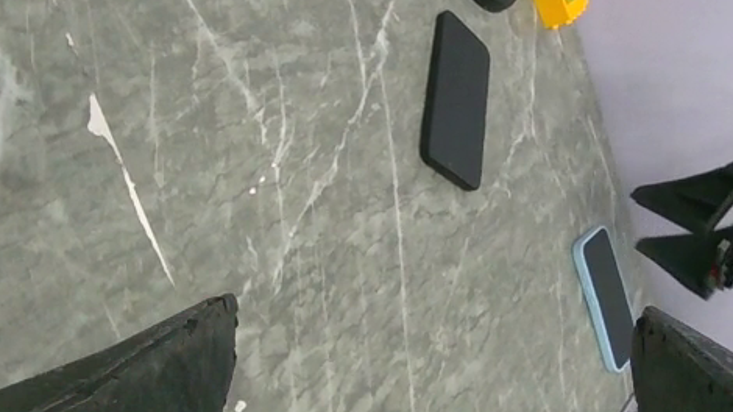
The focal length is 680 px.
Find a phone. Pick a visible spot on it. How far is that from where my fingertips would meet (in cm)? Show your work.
Where the fingertips would meet: at (432, 316), depth ~ 14.9 cm
Phone: at (591, 252), depth ~ 71.5 cm
Ahead = object depth - fingertip depth = 71.5 - 14.9 = 56.6 cm
Right of the fingertips ~ 14.6 cm
Down from the fingertips ~ -0.1 cm
Straight-line distance = sqrt(ahead**2 + right**2 + down**2) = sqrt(56.6**2 + 14.6**2 + (-0.1)**2) = 58.5 cm
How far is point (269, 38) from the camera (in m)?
0.42
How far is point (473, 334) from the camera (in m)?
0.54
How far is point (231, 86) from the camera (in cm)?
38.9
